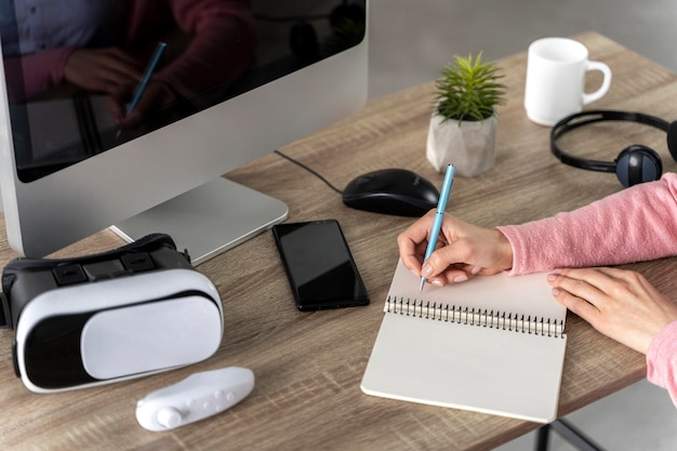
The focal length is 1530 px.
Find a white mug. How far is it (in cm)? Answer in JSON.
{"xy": [559, 79], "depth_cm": 190.6}
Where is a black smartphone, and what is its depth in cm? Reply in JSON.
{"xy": [319, 265], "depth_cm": 165.5}
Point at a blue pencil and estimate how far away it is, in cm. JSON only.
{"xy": [439, 215], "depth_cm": 163.6}
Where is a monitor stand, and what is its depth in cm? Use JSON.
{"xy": [208, 219], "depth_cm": 172.8}
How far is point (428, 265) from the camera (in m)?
1.613
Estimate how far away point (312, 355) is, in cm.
154.6
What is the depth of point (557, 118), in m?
1.924
